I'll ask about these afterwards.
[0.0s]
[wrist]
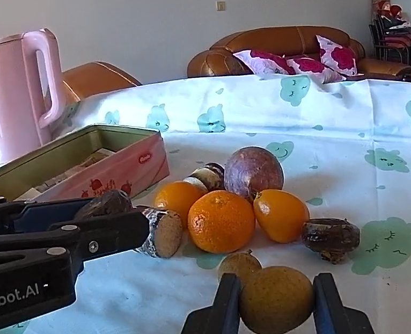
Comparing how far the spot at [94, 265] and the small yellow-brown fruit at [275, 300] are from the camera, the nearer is the small yellow-brown fruit at [275, 300].
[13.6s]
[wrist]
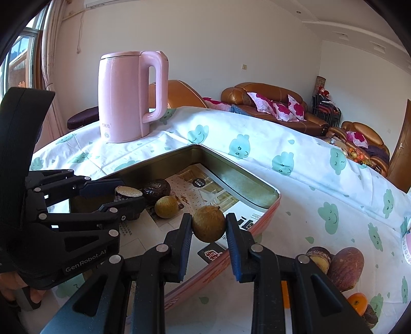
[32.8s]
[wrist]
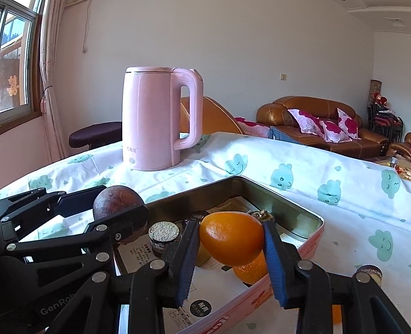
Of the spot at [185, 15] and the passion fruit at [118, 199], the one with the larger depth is the spot at [185, 15].
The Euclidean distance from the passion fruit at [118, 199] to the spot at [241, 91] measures two hundred forty-two centimetres.
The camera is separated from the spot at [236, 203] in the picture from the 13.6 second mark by twenty centimetres.
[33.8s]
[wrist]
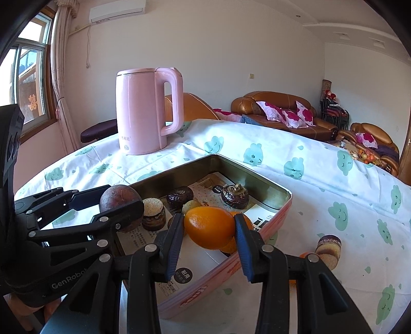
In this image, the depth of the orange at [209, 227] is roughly ten centimetres.
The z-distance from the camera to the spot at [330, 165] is twenty-five centimetres.
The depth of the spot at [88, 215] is nineteen centimetres.
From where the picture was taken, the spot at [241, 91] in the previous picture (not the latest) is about two hundred thirty-two centimetres away.
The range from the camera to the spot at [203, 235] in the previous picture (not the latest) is eleven centimetres.
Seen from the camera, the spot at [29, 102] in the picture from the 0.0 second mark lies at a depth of fifty-one centimetres.
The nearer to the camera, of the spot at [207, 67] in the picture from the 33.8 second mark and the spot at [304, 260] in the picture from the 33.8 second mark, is the spot at [304, 260] in the picture from the 33.8 second mark.
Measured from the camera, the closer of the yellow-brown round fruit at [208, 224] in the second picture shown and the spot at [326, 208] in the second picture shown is the yellow-brown round fruit at [208, 224] in the second picture shown.
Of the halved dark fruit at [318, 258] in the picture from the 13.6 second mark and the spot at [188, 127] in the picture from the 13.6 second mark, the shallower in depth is the halved dark fruit at [318, 258] in the picture from the 13.6 second mark.
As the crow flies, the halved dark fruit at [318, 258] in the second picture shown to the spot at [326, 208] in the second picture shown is thirteen centimetres.
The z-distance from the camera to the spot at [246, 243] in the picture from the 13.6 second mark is eight centimetres.
